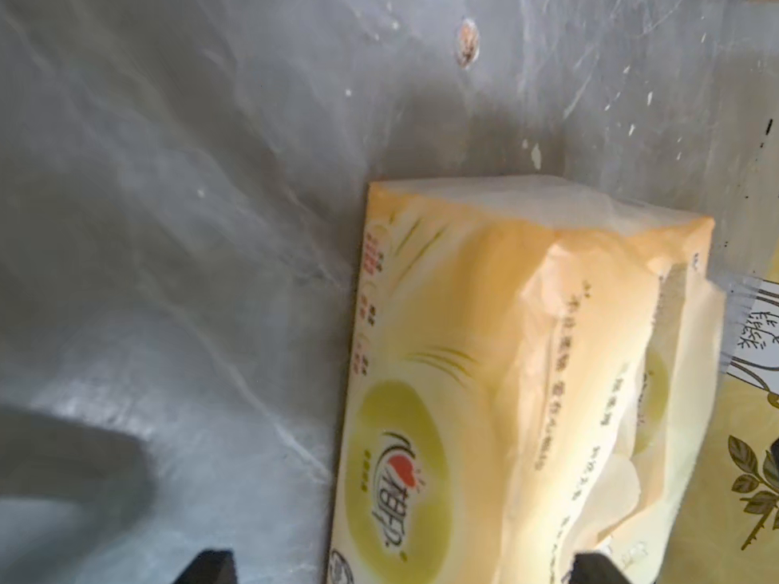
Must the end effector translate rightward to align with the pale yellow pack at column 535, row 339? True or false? True
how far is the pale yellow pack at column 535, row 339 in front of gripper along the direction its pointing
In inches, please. 0.5 inches
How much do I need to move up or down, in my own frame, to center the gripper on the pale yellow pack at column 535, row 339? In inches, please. Up: 1.5 inches
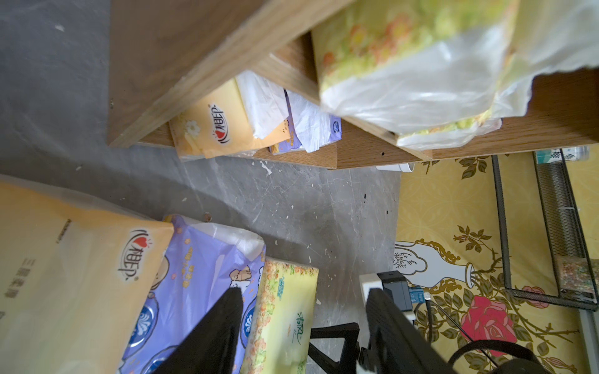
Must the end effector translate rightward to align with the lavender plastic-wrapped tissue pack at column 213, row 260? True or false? False
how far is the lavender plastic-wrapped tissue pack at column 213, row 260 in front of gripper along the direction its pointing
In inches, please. 2.4 inches
